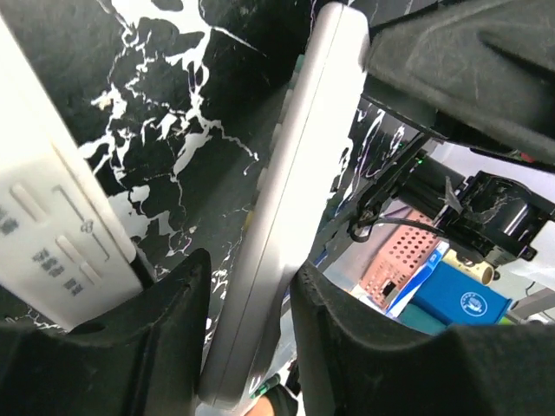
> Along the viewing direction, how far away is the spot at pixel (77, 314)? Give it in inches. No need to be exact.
3
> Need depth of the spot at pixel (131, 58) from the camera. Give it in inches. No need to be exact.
4
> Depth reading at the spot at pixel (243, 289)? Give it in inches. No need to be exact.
5
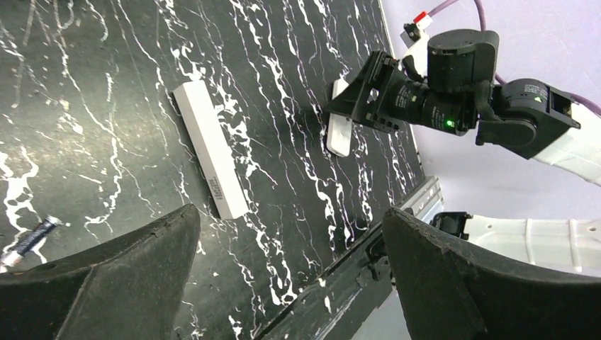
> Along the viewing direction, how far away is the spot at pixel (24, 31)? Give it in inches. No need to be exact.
10
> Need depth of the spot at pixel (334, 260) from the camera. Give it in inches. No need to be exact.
19
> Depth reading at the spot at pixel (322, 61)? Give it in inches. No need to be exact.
21
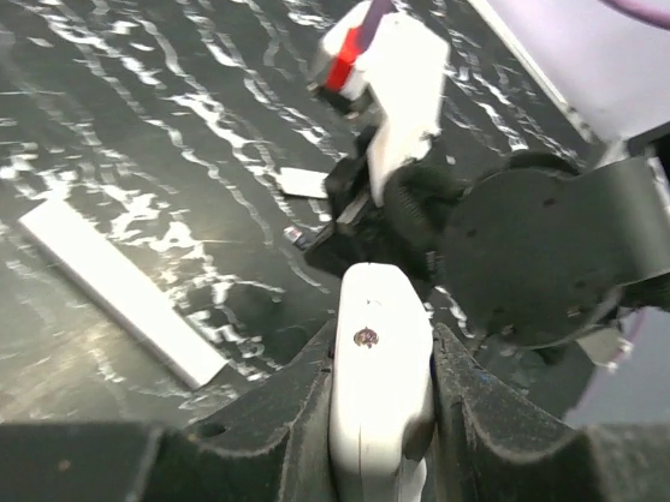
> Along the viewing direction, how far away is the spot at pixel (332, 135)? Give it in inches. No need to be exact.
19
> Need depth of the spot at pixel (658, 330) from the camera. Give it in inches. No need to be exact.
24
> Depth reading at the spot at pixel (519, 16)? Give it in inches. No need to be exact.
27
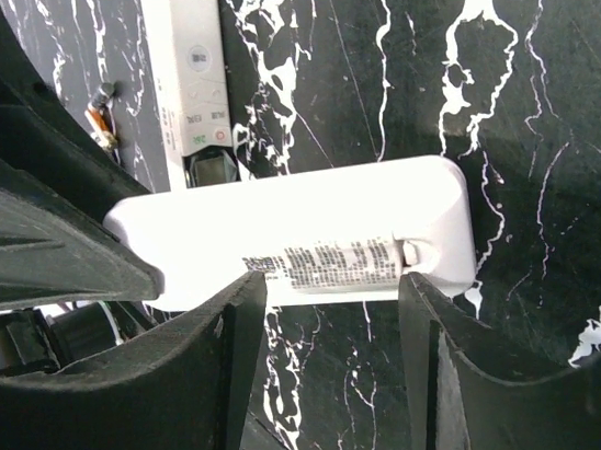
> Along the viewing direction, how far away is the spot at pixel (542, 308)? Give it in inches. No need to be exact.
6
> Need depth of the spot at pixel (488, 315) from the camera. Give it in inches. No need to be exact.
6
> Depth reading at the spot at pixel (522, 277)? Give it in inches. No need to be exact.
6
